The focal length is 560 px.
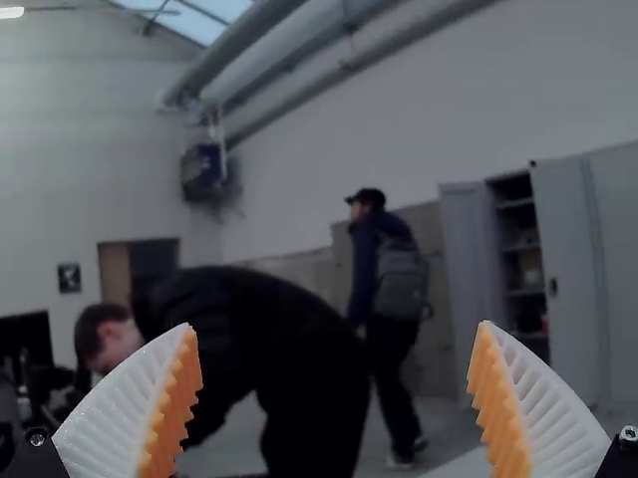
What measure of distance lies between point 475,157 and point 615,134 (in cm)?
145.1

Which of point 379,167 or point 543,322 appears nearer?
point 543,322

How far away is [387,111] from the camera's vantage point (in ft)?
18.32

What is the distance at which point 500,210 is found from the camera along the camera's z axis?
428.9 centimetres

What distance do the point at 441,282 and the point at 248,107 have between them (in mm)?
4248

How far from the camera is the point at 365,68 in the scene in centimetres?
580.9

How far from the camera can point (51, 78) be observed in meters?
6.23

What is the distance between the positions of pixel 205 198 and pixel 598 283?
227.31 inches

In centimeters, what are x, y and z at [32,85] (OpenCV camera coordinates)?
(-394.3, -220.3, 604.9)

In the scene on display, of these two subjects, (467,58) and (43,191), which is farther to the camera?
(43,191)

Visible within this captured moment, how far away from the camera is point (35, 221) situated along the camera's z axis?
6025 millimetres

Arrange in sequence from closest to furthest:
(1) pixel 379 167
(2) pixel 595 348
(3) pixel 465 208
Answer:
(2) pixel 595 348
(3) pixel 465 208
(1) pixel 379 167

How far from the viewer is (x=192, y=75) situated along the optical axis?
23.190ft

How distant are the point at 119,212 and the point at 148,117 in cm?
144.7

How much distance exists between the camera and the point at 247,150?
26.024 feet

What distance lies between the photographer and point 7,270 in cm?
570.1

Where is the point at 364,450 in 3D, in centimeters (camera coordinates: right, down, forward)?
(26.9, 143.5, 369.4)

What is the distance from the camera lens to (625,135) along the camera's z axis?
11.272 ft

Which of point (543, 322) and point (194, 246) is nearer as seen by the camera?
point (543, 322)

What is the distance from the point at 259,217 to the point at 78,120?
295.0 centimetres

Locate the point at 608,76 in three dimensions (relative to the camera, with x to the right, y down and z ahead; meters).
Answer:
(2.154, -1.324, 3.478)

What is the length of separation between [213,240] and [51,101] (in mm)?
3193

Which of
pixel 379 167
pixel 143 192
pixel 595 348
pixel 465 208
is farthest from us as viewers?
pixel 143 192
